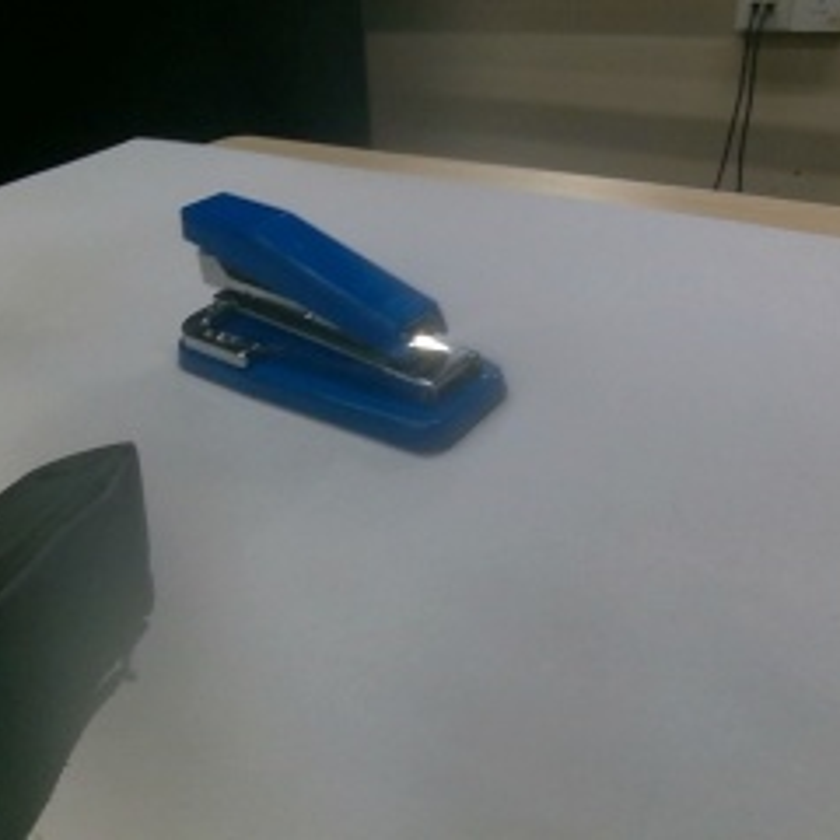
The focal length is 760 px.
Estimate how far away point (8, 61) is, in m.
0.84
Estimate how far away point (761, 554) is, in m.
0.20
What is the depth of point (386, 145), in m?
1.74
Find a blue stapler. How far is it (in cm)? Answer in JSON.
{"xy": [316, 334], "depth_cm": 27.3}
